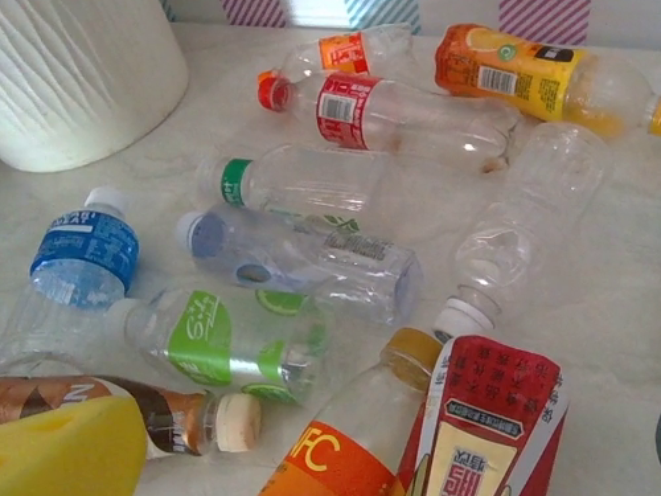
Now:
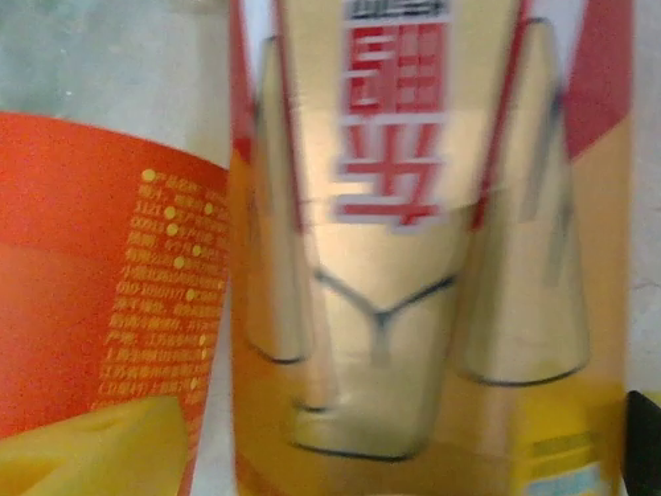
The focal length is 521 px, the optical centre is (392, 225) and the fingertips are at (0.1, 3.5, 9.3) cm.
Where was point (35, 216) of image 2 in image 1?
[345, 486]
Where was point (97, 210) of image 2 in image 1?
[362, 491]
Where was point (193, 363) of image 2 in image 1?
out of view
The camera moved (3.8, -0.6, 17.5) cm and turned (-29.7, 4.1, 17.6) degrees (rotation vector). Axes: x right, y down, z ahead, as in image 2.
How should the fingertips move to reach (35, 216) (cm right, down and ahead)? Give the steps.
Match in image 1: (345, 486)
Lens distortion: small
Corrected for the turn = (345, 486) rotated by (29.7, -4.1, -17.6) degrees = (348, 208)
Disparity in x = 348 - 35 = 313 px
Pixels from centre = 348 - 392 = -44 px
Depth = (focal length · move right - pixels from centre · move ahead) / disparity = (521 · 3.8 - (-44) · 17.5) / 313 = (1979.8 - (-770)) / 313 = 2749.8 / 313 = 8.8 cm
Right of the camera = (x - centre x) · depth / focal length = (35 - 392) · 8.8 / 521 = -6.0 cm
Down from the camera = (y - centre y) · depth / focal length = (216 - 225) · 8.8 / 521 = -0.2 cm
From the fingertips = (right, down, depth) - fingertips = (-6.0, -0.2, 8.8) - (0.1, 3.5, 9.3) = (-6.1, -3.7, -0.5) cm
Would the fingertips close on that exact spot? no
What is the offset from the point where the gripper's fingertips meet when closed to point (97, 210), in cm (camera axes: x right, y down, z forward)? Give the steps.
Match in image 1: (362, 491)
Lens distortion: small
Corrected for the turn = (362, 491) rotated by (29.7, -4.1, -17.6) degrees = (364, 207)
Disparity in x = 364 - 97 = 267 px
Pixels from centre = 364 - 392 = -28 px
Depth = (focal length · move right - pixels from centre · move ahead) / disparity = (521 · 3.8 - (-28) · 17.5) / 267 = (1979.8 - (-490)) / 267 = 2469.8 / 267 = 9.3 cm
Right of the camera = (x - centre x) · depth / focal length = (97 - 392) · 9.3 / 521 = -5.3 cm
Down from the camera = (y - centre y) · depth / focal length = (210 - 225) · 9.3 / 521 = -0.3 cm
From the fingertips = (right, down, depth) - fingertips = (-5.3, -0.3, 9.3) - (0.1, 3.5, 9.3) = (-5.4, -3.8, 0.0) cm
Would the fingertips close on that exact spot? no
